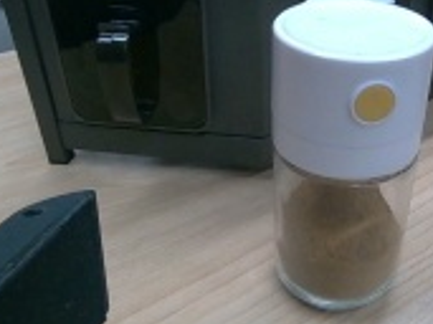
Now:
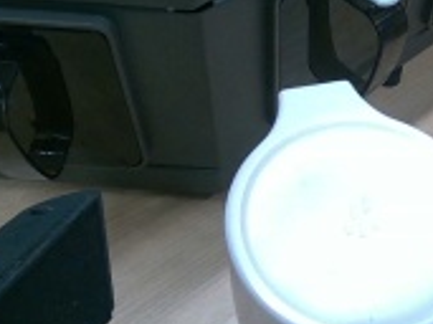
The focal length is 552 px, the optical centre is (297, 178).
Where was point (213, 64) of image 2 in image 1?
[267, 20]
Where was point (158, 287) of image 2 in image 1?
[206, 224]
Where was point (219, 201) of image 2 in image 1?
[259, 179]
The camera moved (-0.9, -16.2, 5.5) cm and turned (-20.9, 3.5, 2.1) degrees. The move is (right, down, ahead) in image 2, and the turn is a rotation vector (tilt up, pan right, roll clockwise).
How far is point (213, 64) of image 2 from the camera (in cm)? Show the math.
Same point in image 1: (267, 20)
Lens distortion: small
Corrected for the turn = (267, 20) rotated by (20.9, -3.5, -2.1) degrees = (212, -236)
Shift in y = -236 - 64 = -300 px
Pixels from centre = -236 - 178 = -414 px
Depth = (focal length × move down - pixels from centre × move ahead) / shift = (552 × (-16.2) - (-414) × 5.5) / (-300) = (-8942.4 - (-2277)) / (-300) = -6665.4 / (-300) = 22.2 cm
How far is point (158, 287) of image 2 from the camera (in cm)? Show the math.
Same point in image 1: (206, 224)
Lens distortion: small
Corrected for the turn = (206, 224) rotated by (20.9, -3.5, -2.1) degrees = (165, 22)
Shift in y = 22 - 287 = -265 px
Pixels from centre = 22 - 178 = -156 px
Depth = (focal length × move down - pixels from centre × move ahead) / shift = (552 × (-16.2) - (-156) × 5.5) / (-265) = (-8942.4 - (-858)) / (-265) = -8084.4 / (-265) = 30.5 cm
